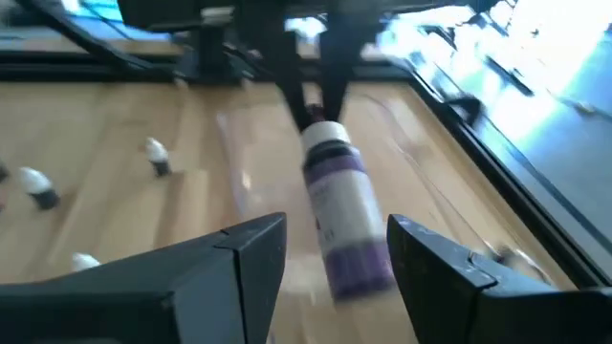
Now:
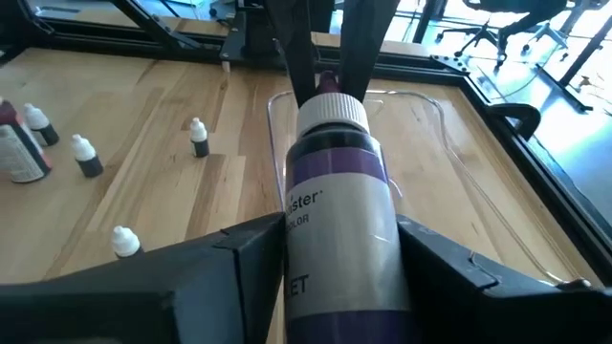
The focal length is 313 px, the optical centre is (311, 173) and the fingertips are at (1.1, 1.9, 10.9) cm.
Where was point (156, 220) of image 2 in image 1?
[119, 242]
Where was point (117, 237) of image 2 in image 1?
[76, 265]
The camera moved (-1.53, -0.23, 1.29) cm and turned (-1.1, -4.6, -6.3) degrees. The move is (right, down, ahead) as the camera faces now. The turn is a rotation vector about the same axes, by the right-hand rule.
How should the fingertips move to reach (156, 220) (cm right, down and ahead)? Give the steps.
Same point in image 1: (119, 242)
Lens distortion: small
Without the rotation = (119, 242) rotated by (1.1, 4.6, 6.3) degrees = (147, 214)
Shift in x = 147 - 156 = -9 px, too small to triangulate
Depth ≈ 29.6 cm
Right of the camera ≈ -14.8 cm
Down from the camera ≈ 4.5 cm
From the fingertips = (right, down, depth) - fingertips = (-14.8, 4.5, 29.6) - (1.1, 1.9, 10.9) = (-15.9, 2.6, 18.7) cm
Would the fingertips close on that exact spot? no
